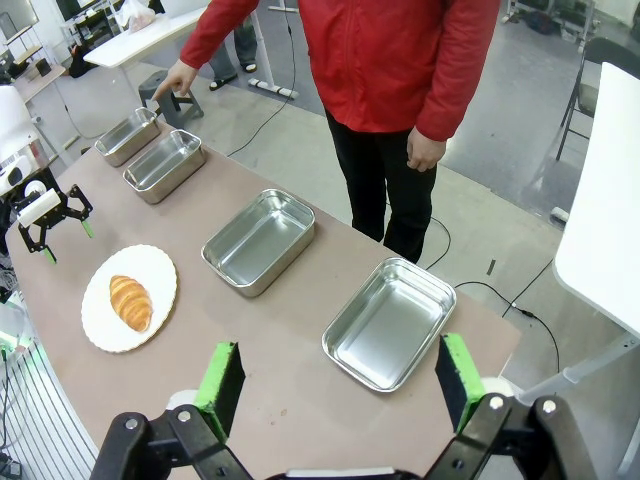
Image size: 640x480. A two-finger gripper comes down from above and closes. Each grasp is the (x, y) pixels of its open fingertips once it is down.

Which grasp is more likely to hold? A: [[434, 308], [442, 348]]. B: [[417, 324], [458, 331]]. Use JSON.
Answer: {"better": "B", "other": "slips"}

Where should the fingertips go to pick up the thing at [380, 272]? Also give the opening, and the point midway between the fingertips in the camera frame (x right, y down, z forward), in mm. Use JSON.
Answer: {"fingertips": [[343, 295], [374, 313]], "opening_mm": 56, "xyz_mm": [57, 86, 535]}

